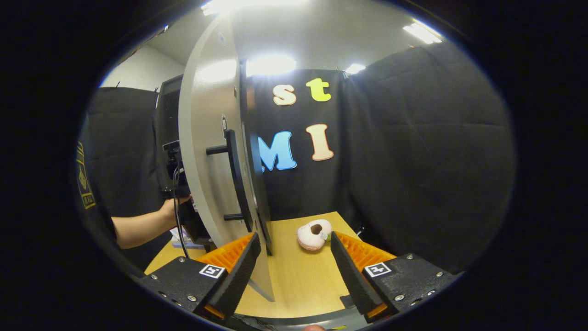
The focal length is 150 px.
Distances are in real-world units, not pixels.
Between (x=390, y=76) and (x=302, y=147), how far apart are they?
2.858ft

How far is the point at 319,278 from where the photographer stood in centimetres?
41.5

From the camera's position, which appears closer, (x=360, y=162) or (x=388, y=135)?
(x=388, y=135)

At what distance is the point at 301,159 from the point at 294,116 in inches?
14.40

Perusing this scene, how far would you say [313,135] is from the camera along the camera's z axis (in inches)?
40.86

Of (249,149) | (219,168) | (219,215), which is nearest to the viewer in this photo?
(219,215)

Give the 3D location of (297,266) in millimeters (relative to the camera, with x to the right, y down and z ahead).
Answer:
(13, 466, 497)

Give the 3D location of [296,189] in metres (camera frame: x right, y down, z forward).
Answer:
(0.015, 0.164, 1.028)

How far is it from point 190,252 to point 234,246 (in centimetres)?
74.4

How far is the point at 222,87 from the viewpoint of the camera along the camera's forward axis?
0.643 ft

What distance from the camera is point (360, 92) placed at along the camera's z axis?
2.955 feet

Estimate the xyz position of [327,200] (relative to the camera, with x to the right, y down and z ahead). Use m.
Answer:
(0.245, 0.270, 1.070)

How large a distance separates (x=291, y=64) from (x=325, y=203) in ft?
4.627

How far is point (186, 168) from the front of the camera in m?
0.108

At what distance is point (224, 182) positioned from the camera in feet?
0.629

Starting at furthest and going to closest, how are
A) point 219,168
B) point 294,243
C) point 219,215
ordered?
point 294,243, point 219,168, point 219,215

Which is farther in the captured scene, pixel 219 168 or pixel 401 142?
pixel 401 142

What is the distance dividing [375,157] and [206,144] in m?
0.974

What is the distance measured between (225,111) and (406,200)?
3.126 feet

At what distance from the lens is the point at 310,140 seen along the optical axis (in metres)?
1.034

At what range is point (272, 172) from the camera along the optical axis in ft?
3.289

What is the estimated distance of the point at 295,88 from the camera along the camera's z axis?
1.036 meters

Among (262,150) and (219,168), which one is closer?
(219,168)
